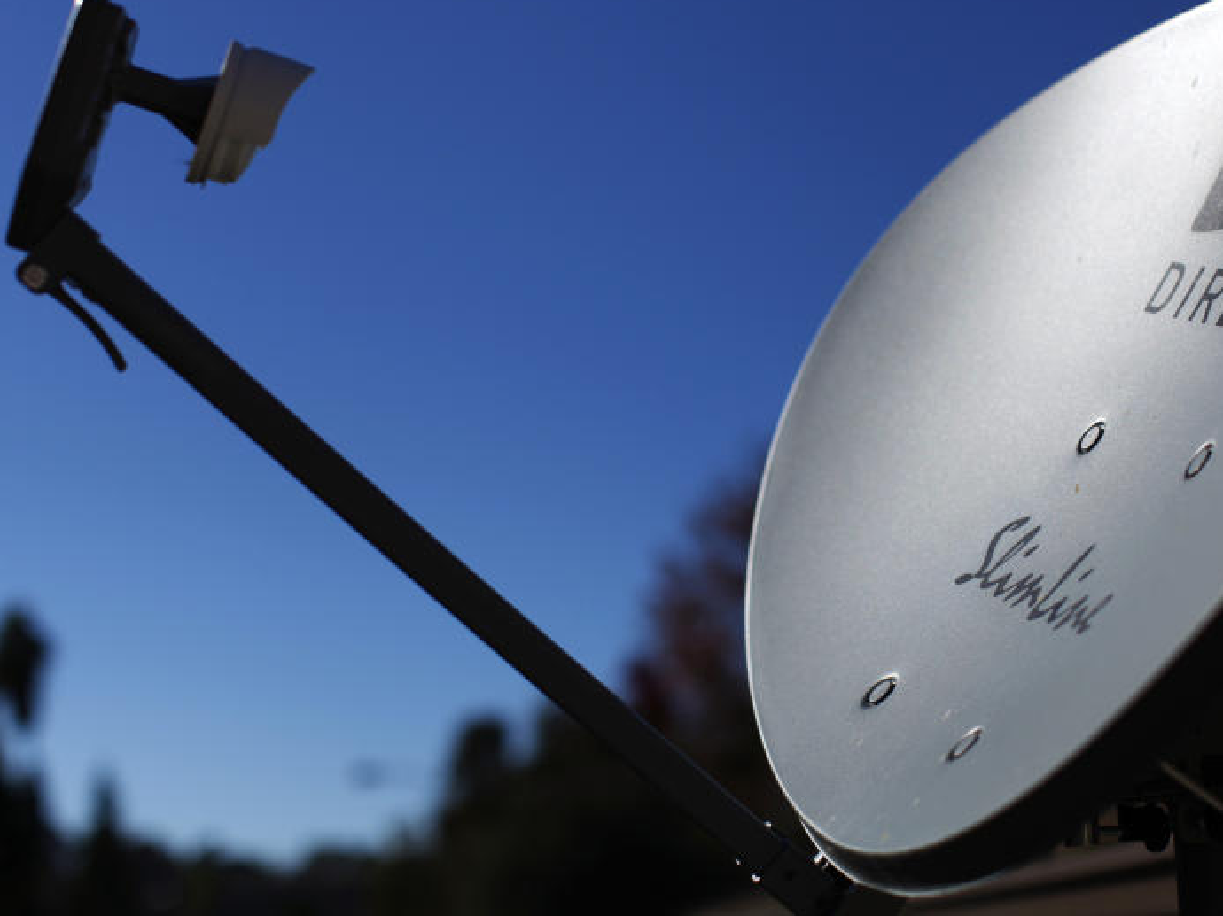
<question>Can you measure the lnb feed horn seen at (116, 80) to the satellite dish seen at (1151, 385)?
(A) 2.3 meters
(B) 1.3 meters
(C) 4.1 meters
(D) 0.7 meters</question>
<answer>(D)</answer>
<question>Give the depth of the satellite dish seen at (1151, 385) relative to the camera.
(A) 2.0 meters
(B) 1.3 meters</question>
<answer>(B)</answer>
